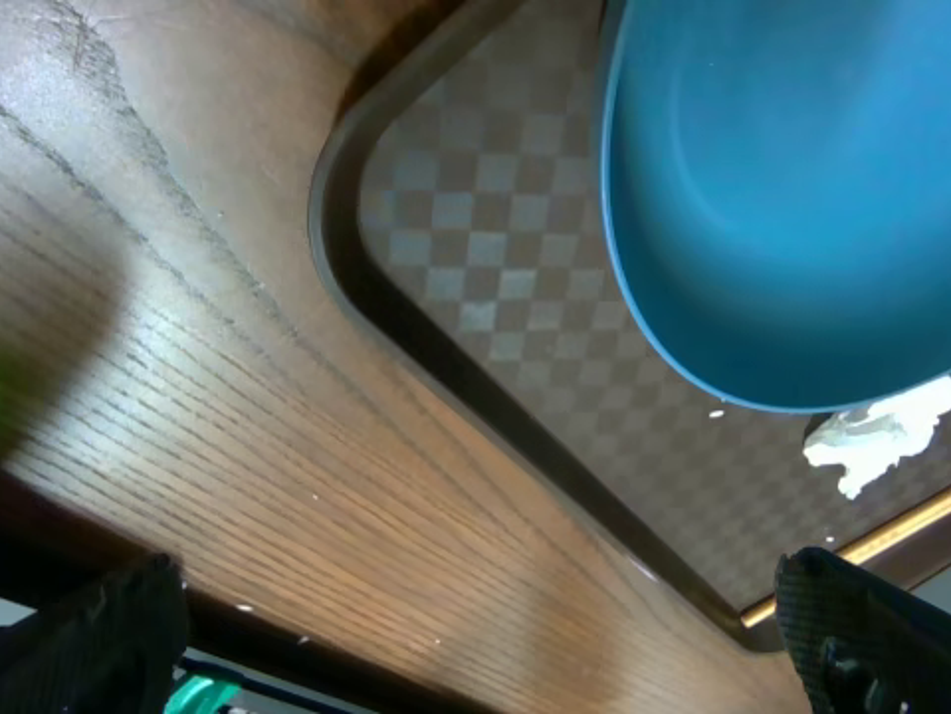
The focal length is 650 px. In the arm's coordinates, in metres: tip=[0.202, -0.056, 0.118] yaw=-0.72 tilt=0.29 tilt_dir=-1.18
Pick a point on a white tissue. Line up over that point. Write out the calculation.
White tissue: pixel (874, 435)
Where the gripper would land: (366, 245)
Error right in the picture ≈ 0.217 m
Error up in the picture ≈ -0.105 m
Picture right, in the arm's axes = (cos(yaw), sin(yaw)) = (cos(-0.72), sin(-0.72)) = (0.752, -0.659)
Picture up, in the arm's axes = (-sin(yaw), cos(yaw)) = (0.659, 0.752)
Move = error right × picture right + error up × picture up = 0.217 × (0.752, -0.659) + (-0.105) × (0.659, 0.752) = (0.094, -0.222) m
Target = tip + move = (0.202, -0.056) + (0.094, -0.222) = (0.296, -0.278) m
Distance to move = √(0.094² + (-0.222)²) = 0.241 m
Lined up before the move (within 0.02 m)? 0.241 ≥ 0.02, so no
